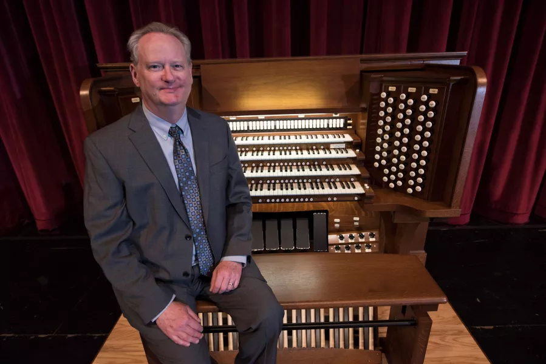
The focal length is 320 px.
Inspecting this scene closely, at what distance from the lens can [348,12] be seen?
271 centimetres

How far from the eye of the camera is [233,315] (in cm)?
147

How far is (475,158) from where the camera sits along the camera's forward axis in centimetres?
317

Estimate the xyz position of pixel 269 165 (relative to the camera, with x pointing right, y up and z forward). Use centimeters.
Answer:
(-3, 12, 235)

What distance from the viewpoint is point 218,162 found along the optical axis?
1494mm

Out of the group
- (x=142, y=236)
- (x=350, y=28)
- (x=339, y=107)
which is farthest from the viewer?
(x=350, y=28)

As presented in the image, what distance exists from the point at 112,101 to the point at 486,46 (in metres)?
3.01

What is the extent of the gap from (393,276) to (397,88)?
1.19 m

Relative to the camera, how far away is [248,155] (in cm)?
229

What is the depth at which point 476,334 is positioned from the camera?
2.16 meters

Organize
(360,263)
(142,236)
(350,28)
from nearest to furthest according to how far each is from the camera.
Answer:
(142,236) → (360,263) → (350,28)

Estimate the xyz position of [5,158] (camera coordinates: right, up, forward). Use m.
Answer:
(-2.90, 0.25, 3.49)

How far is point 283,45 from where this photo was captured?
2744mm

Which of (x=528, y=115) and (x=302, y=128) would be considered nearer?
(x=302, y=128)

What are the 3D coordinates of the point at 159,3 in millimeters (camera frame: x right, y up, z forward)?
(-940, 1480, 2660)

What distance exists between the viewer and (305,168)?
2301mm

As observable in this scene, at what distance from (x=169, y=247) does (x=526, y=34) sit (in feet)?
11.2

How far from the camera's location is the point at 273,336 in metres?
1.43

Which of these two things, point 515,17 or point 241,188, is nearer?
point 241,188

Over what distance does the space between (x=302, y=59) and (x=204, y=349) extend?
1.92m

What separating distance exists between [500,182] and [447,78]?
2047 millimetres

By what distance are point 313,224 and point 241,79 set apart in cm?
123
